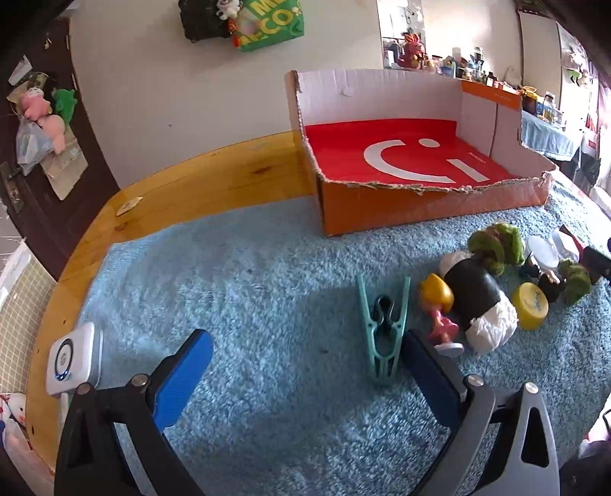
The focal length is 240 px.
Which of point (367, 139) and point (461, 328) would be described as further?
point (367, 139)

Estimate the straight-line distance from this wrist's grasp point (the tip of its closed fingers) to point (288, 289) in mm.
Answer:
25

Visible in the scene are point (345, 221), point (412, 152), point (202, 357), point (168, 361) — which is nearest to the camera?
point (168, 361)

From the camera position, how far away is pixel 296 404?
0.311 ft

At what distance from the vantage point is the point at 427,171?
209 millimetres

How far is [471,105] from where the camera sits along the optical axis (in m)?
0.201

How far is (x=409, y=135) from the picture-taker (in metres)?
0.288

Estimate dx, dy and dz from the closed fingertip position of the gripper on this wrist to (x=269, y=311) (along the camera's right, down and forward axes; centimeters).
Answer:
(-2.1, -0.8, 0.1)

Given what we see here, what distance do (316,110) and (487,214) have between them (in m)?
0.249

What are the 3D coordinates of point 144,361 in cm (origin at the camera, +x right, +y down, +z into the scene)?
(-10.4, 6.2, 11.6)

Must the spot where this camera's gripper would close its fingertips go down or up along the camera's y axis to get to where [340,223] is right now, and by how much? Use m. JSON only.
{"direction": "up", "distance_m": 0.062}

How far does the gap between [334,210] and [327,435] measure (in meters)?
0.123

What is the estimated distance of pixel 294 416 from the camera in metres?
0.091

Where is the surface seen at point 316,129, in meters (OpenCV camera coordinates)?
(0.014, -0.188, 0.287)

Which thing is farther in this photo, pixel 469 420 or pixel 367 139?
pixel 367 139

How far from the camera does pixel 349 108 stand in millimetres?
280

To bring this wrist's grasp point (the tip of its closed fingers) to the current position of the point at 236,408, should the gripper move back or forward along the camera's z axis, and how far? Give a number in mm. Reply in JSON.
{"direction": "back", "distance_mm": 35}

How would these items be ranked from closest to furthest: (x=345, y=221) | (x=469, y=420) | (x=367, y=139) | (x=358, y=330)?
1. (x=469, y=420)
2. (x=358, y=330)
3. (x=345, y=221)
4. (x=367, y=139)

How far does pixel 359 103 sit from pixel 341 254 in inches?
10.49

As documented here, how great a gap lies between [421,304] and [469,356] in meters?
0.041

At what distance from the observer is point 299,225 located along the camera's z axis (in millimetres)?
178

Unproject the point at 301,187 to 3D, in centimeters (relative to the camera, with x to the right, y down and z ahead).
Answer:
(-0.5, -7.4, 21.7)

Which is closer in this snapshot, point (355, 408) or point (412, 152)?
point (355, 408)

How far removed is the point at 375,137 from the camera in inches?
11.38

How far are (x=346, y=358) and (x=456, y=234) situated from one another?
0.121 m

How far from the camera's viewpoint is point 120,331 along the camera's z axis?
13.5 centimetres

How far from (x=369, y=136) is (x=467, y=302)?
28.2 centimetres
